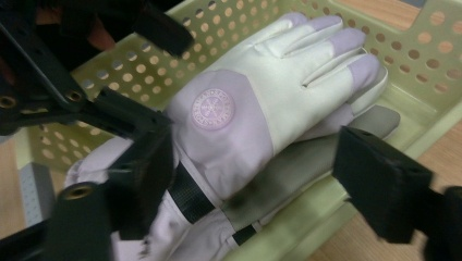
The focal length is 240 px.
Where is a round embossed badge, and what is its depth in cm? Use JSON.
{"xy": [214, 103], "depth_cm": 16.1}
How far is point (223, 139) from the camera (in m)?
0.155
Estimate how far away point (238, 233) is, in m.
0.163
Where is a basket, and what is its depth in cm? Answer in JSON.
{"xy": [418, 51], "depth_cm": 18.5}
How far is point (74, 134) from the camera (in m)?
0.216
